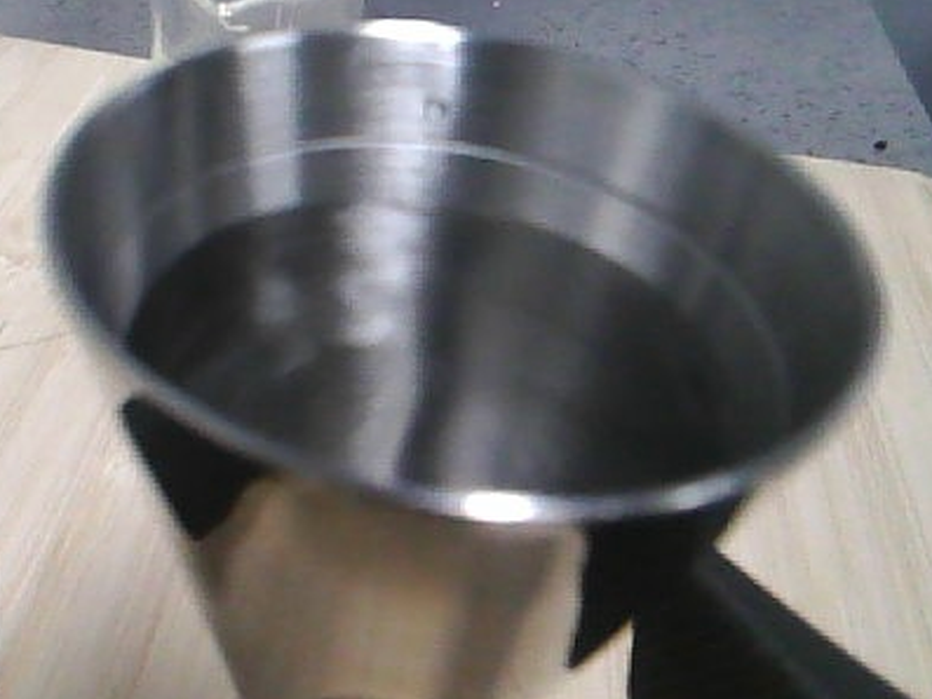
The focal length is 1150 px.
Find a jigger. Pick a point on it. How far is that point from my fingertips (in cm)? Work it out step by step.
Where the fingertips would meet: at (319, 610), depth: about 11.6 cm
Jigger: at (458, 317), depth: about 9.7 cm
Ahead = object depth - fingertip depth = 9.7 - 11.6 = -1.9 cm
Right of the fingertips: about 1.2 cm
Down from the fingertips: about -3.0 cm
Straight-line distance = sqrt(ahead^2 + right^2 + down^2) = sqrt((-1.9)^2 + 1.2^2 + (-3.0)^2) = 3.7 cm
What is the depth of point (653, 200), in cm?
8.7
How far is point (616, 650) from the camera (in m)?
0.18
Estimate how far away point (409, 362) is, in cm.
9.8
